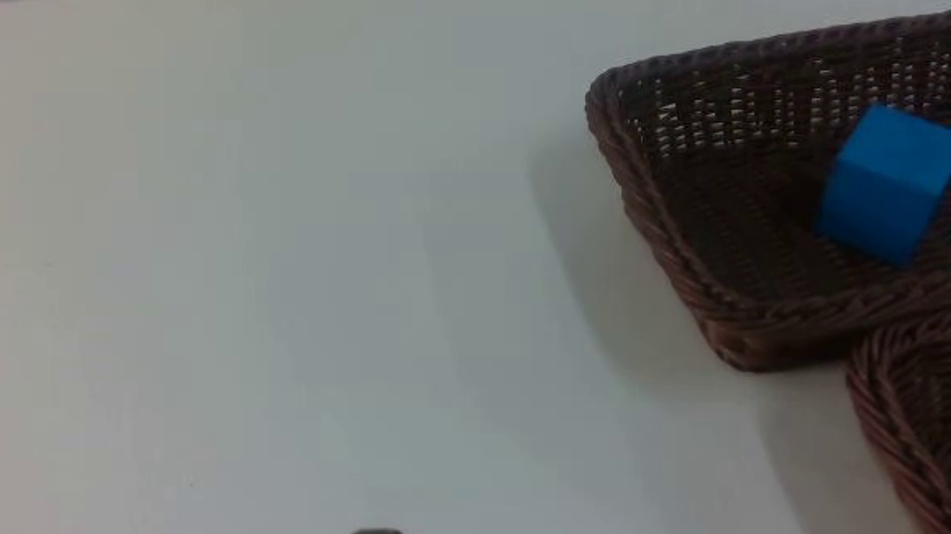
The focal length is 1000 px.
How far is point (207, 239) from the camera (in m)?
0.559
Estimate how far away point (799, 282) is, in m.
0.501
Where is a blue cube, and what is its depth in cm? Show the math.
Pixel: (891, 176)
Endpoints: (860, 248), (914, 118)
Apparent size = sqrt((914 - 860)^2 + (248 - 118)^2) = 141 px
Real size: about 6.7 cm
Depth = focal length * real size / apparent size = 1000 * 6.7 / 141 = 47.5 cm
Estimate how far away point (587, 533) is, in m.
0.433
